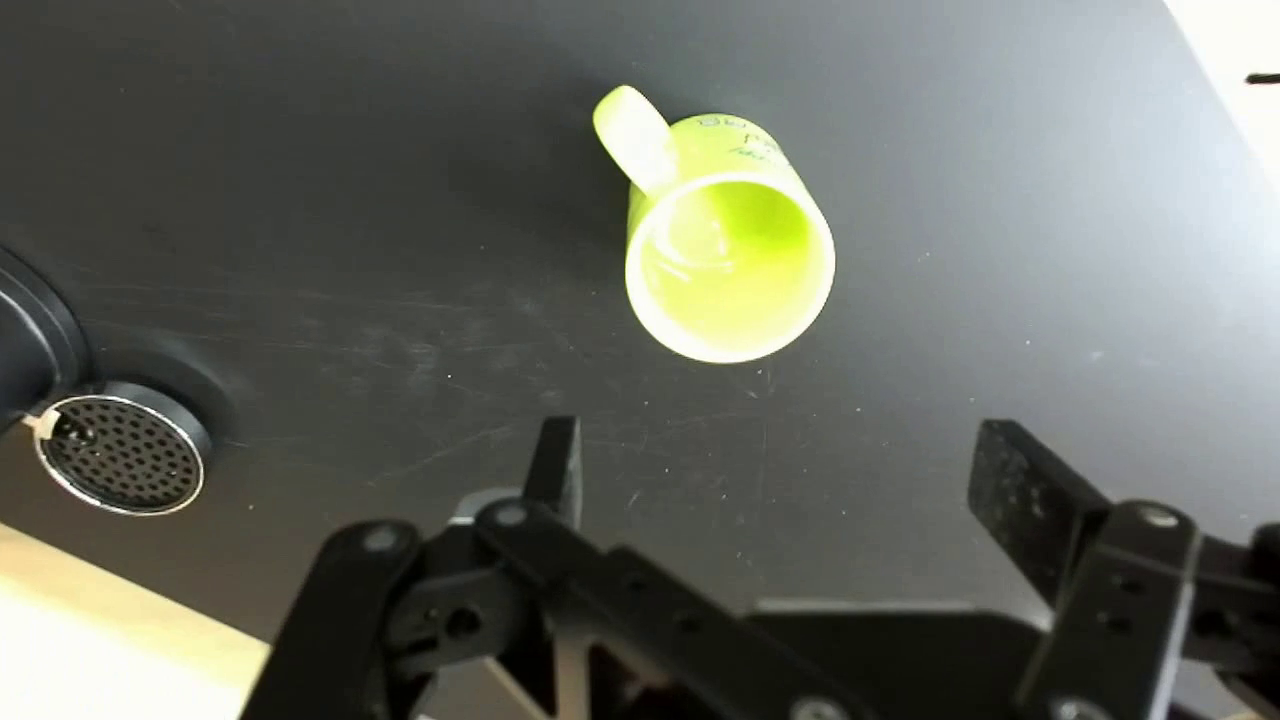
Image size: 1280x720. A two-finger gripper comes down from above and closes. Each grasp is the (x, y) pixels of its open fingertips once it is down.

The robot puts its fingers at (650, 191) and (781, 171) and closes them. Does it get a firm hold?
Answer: No

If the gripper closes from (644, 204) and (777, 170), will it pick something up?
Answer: No

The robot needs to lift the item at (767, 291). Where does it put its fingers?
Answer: [[614, 235], [823, 194]]

